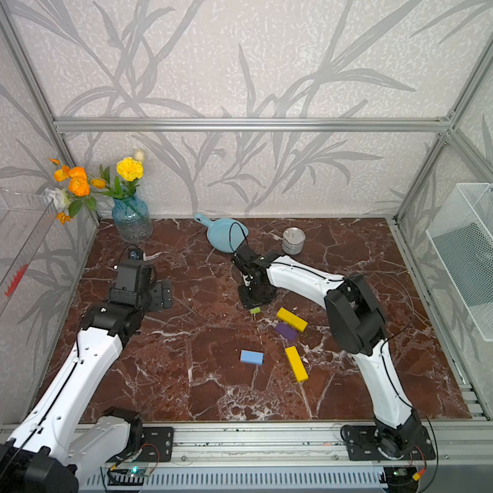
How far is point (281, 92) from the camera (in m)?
0.914
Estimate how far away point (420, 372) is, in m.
0.866
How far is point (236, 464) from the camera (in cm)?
73.2
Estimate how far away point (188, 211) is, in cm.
125.6
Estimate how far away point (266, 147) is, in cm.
105.3
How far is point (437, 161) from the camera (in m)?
1.040
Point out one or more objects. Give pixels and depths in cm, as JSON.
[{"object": "orange yellow flower bouquet", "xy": [82, 191], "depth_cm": 80.9}, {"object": "blue glass vase", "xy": [132, 218], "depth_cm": 107.4}]
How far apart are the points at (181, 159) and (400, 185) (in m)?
0.801
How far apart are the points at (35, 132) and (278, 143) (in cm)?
72.6
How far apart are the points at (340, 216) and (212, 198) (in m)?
0.510
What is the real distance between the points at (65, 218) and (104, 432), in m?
0.608
